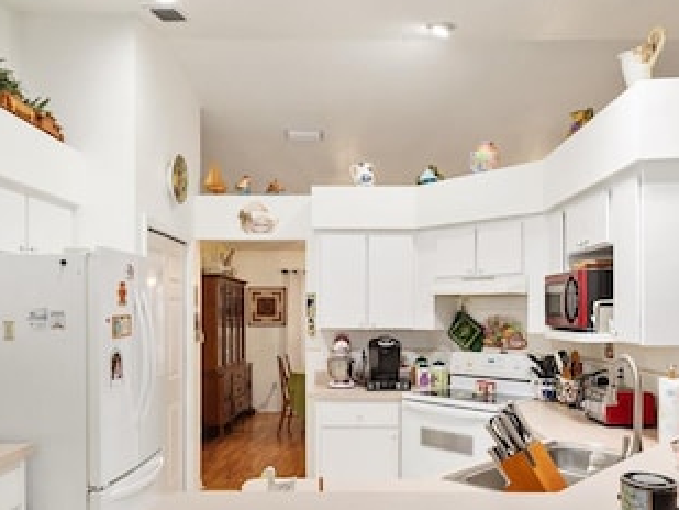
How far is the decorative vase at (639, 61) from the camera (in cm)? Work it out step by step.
Opposite edges: (621, 74), (666, 41)
Physical size ≈ 25.7 cm
Apparent size = sqrt((666 - 621)^2 + (74 - 41)^2) = 56 px
Focal length ≈ 620 px
Depth = focal length * physical size / apparent size = 620 * 25.7 / 56 = 284.5 cm
